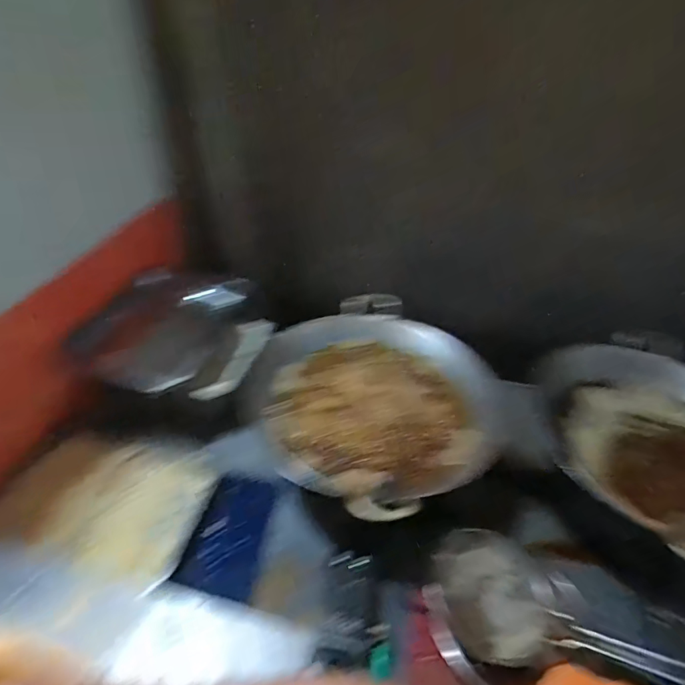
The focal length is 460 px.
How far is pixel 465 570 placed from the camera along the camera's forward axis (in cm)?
81.1

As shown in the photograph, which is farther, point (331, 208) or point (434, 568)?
point (331, 208)

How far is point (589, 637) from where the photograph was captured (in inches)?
28.32

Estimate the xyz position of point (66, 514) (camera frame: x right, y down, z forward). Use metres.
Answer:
(-0.477, 0.297, 0.797)

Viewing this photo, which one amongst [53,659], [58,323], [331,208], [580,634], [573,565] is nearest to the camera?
[53,659]

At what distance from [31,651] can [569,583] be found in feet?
2.558

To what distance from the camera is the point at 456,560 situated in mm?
821

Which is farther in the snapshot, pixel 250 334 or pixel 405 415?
pixel 250 334

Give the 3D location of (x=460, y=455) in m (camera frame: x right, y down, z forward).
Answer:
(0.204, 0.196, 0.799)

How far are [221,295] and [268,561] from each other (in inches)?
25.20

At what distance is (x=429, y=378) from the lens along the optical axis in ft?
3.065

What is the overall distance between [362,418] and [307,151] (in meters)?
0.634

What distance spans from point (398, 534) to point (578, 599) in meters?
0.312

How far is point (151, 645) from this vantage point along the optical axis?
59.3 cm

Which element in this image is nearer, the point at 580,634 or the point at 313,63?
the point at 580,634

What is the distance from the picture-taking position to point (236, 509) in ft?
2.936

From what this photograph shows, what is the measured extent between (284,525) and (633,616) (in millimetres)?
608

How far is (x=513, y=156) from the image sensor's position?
79.9cm

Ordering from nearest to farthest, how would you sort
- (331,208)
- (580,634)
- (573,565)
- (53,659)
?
(53,659)
(580,634)
(573,565)
(331,208)

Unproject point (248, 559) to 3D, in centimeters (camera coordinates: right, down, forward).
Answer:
(-17.7, 40.7, 86.4)

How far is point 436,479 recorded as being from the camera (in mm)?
797

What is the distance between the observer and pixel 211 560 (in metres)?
0.849

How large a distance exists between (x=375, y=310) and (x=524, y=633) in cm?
67.2
